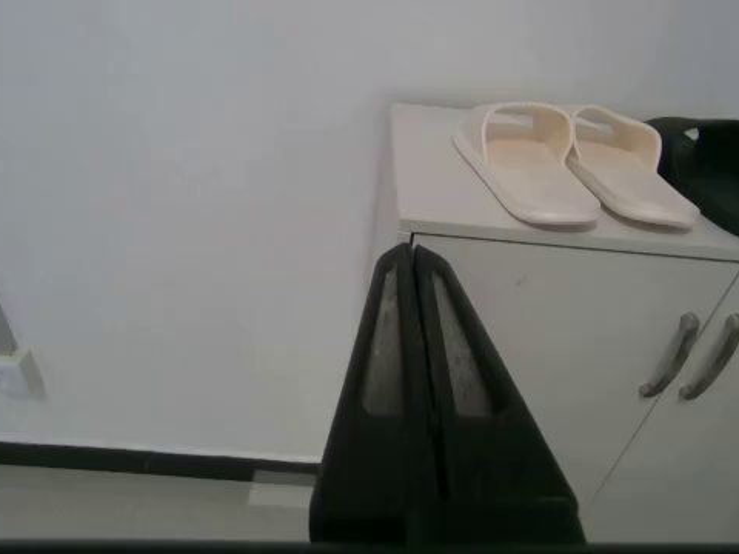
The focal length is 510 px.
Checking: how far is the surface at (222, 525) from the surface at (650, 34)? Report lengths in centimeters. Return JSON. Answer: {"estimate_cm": 104.1}
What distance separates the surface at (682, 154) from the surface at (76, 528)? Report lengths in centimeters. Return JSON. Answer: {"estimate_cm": 107.0}
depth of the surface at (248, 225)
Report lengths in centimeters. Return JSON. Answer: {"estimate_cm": 69.8}
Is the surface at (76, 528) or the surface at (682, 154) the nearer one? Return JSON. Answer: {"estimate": "surface at (682, 154)"}
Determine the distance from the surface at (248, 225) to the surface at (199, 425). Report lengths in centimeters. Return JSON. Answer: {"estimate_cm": 43.9}
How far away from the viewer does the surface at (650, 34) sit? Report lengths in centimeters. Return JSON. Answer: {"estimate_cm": 59.8}
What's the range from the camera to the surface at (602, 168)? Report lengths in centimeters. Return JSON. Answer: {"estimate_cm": 44.8}
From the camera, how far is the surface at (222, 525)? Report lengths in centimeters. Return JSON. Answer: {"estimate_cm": 93.7}
